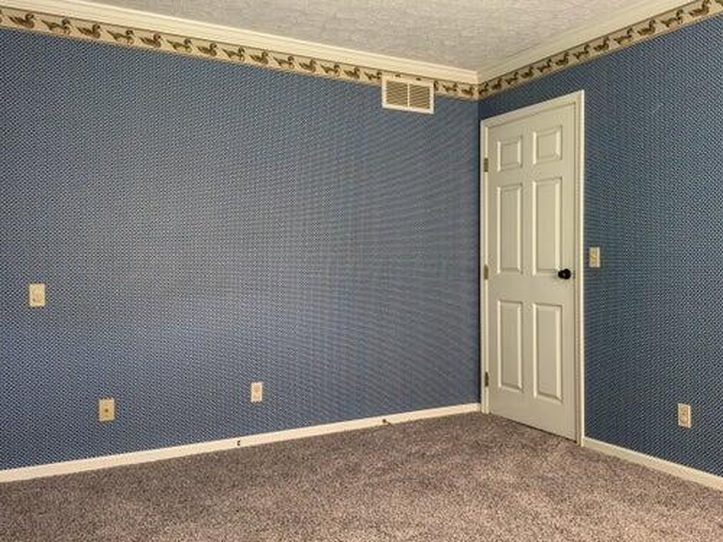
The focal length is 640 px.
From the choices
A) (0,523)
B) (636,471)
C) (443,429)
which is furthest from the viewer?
(443,429)

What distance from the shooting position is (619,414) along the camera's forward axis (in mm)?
3454

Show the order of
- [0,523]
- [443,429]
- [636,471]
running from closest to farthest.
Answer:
[0,523], [636,471], [443,429]

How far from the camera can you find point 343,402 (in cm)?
411

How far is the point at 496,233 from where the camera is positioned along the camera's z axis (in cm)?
442

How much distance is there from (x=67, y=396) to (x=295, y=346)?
1.27 m

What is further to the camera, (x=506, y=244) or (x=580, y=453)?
(x=506, y=244)

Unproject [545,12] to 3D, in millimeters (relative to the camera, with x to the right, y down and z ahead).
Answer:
(998, -1400, 3390)

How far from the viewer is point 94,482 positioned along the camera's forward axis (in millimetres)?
3189

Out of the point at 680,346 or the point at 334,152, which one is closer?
the point at 680,346

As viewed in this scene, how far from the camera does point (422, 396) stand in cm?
441

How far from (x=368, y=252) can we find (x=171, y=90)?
1542 mm

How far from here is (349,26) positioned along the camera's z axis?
3642mm

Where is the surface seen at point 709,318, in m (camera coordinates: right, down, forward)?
(1.68, 0.23, 2.99)

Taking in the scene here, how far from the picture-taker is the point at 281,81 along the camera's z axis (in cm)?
393

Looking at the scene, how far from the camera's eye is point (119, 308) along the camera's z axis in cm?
350

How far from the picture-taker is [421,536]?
2479mm

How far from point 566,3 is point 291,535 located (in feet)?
9.43

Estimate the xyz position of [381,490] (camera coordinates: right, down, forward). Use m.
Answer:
(0.09, 1.03, 3.00)

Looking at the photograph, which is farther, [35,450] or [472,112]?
[472,112]

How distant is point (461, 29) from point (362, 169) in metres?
1.08

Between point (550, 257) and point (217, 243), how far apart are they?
2021 millimetres

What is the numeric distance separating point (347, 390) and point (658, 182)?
2.23 meters
